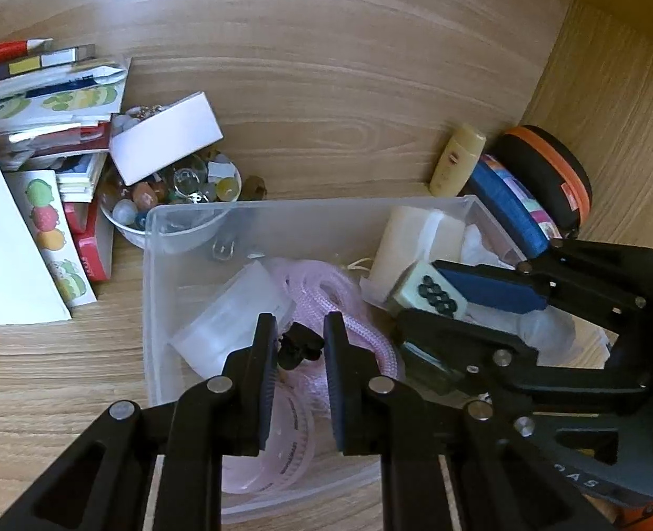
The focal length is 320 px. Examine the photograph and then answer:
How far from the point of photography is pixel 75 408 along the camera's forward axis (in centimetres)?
13.9

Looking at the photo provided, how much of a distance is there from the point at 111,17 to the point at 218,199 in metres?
0.165

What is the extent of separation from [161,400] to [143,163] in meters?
0.144

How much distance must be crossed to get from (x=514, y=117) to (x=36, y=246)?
1.804 ft

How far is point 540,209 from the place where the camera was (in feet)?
1.055

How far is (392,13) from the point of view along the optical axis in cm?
22.1

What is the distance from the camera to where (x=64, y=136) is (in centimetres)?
10.7

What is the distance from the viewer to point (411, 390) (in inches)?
3.11

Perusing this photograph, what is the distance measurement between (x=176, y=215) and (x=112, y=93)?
0.081m

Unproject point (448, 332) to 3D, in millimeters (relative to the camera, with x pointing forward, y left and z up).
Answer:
(119, -48, -27)

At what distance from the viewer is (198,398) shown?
0.235 feet

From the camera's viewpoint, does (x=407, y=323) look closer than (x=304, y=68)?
Yes

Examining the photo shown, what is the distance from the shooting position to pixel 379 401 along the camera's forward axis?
0.076 meters

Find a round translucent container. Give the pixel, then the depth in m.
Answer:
(292, 443), 0.120 m

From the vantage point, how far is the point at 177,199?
19.2 centimetres

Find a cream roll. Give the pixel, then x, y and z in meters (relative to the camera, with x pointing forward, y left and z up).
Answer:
(412,238), at (0.189, -0.052, 0.016)

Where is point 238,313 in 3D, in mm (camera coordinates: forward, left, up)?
(134, 37, -21)

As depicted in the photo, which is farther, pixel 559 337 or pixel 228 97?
pixel 228 97

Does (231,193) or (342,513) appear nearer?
(342,513)

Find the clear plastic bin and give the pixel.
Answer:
[176, 238]

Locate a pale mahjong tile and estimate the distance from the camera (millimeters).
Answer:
(428, 293), 135 millimeters
